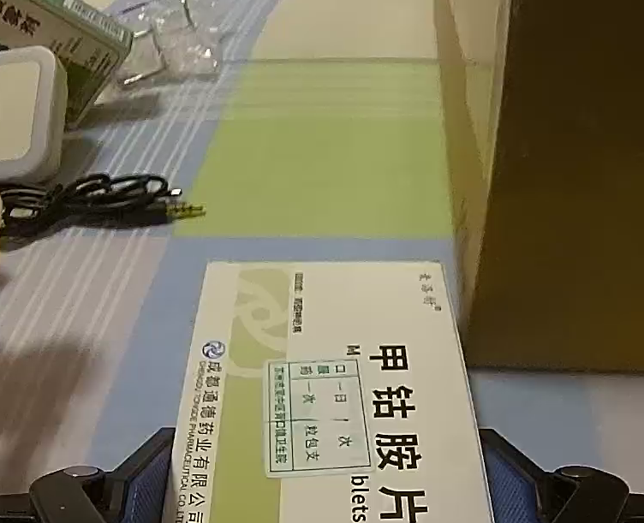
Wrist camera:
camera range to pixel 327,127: 30.8 cm
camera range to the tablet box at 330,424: 12.9 cm
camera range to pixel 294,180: 27.4 cm
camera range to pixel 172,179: 27.8 cm
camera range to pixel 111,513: 9.1 cm
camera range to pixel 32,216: 24.8 cm
